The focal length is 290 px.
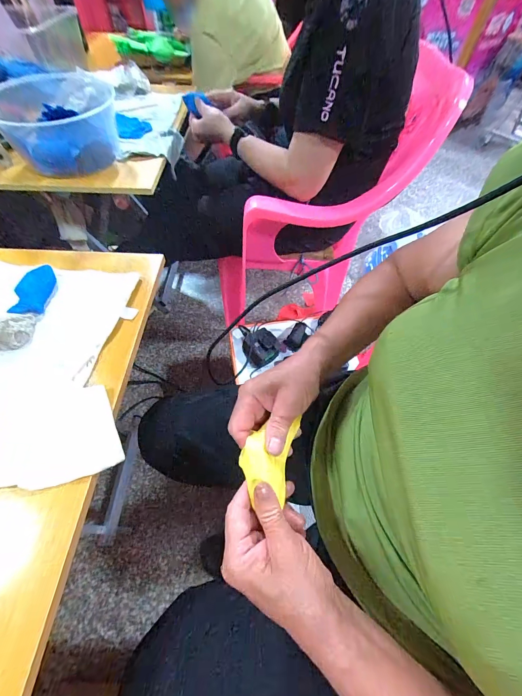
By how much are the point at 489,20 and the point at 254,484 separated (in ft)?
8.391

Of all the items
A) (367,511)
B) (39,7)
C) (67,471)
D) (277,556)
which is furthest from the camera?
(39,7)

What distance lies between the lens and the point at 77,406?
0.350 m

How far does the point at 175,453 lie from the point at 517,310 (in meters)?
0.815

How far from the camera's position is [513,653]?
138mm

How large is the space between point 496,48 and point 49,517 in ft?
9.225

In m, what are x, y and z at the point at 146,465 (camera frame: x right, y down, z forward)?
(-0.308, 0.316, 0.777)

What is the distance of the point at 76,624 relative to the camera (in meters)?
0.605

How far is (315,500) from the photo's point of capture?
33.8 centimetres

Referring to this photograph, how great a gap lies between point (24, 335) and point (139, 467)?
502mm

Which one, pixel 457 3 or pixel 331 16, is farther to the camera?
pixel 457 3

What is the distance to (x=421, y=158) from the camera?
0.550 metres

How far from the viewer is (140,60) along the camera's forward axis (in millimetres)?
1065

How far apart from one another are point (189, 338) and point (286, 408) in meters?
0.805

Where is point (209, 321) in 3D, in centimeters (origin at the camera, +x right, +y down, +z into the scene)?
(-18.9, -10.0, 106.9)

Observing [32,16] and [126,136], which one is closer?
[126,136]

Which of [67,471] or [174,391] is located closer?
[67,471]

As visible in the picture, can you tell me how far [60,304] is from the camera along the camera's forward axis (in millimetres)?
446

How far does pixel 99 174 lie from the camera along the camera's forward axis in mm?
590

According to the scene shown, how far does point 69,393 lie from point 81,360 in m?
0.049

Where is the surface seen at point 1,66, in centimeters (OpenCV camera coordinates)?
(-65.3, -71.0, 72.7)

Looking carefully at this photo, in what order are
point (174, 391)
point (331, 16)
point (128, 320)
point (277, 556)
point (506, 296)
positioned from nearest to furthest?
point (506, 296)
point (277, 556)
point (128, 320)
point (331, 16)
point (174, 391)

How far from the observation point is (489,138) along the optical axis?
2041mm
